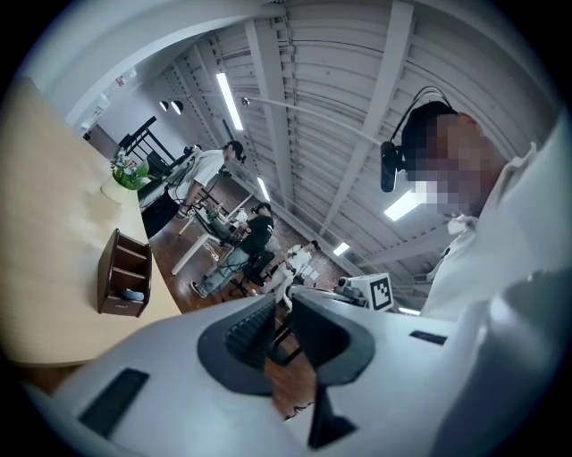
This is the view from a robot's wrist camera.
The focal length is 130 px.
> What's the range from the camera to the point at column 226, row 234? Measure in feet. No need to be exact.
About 5 ft.
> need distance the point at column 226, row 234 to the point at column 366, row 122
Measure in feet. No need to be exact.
About 7 ft.
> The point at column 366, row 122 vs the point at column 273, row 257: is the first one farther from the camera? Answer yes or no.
No.
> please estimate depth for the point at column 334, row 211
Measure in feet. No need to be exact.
About 10 ft.
